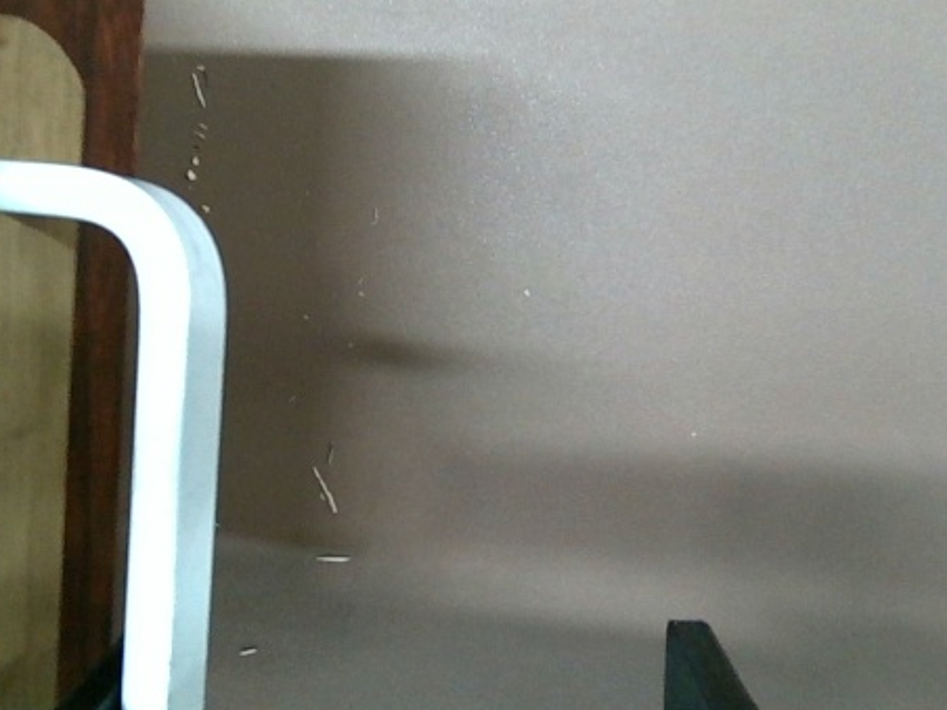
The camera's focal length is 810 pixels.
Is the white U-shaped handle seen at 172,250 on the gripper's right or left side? left
